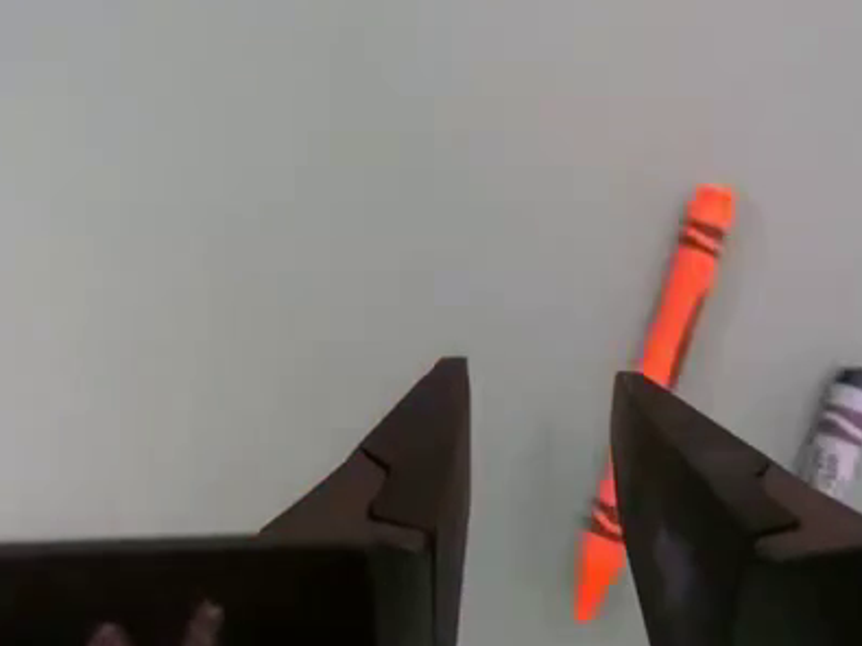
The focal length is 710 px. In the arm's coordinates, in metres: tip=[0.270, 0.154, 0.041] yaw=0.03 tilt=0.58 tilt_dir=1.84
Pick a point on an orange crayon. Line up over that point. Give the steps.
Orange crayon: at (710, 210)
Going straight down, the gripper lands at: (560, 411)
Offset right in the image: about 0.034 m
Offset up in the image: about 0.043 m
Image right, in the arm's axes = (cos(yaw), sin(yaw)) = (cos(0.03), sin(0.03)) = (1.000, 0.030)
Image up, in the arm's axes = (-sin(yaw), cos(yaw)) = (-0.030, 1.000)
Move = offset right * image right + offset up * image up = 0.034 * (1.000, 0.030) + 0.043 * (-0.030, 1.000) = (0.033, 0.044) m
New position = tip + move = (0.270, 0.154) + (0.033, 0.044) = (0.303, 0.198) m
Distance to move = sqrt(0.033^2 + 0.044^2) = 0.055 m
Lined up before moving (within 0.02 m)? 0.055 >= 0.02, so no
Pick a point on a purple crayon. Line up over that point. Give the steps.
Purple crayon: at (830, 455)
Going straight down, the gripper lands at: (560, 411)
Offset right in the image: about 0.056 m
Offset up in the image: about -0.010 m
Image right, in the arm's axes = (cos(yaw), sin(yaw)) = (cos(0.03), sin(0.03)) = (1.000, 0.030)
Image up, in the arm's axes = (-sin(yaw), cos(yaw)) = (-0.030, 1.000)
Move = offset right * image right + offset up * image up = 0.056 * (1.000, 0.030) + (-0.010) * (-0.030, 1.000) = (0.056, -0.008) m
New position = tip + move = (0.270, 0.154) + (0.056, -0.008) = (0.326, 0.146) m
Distance to move = sqrt(0.056^2 + (-0.008)^2) = 0.057 m
Lined up before moving (within 0.02 m)? 0.057 >= 0.02, so no
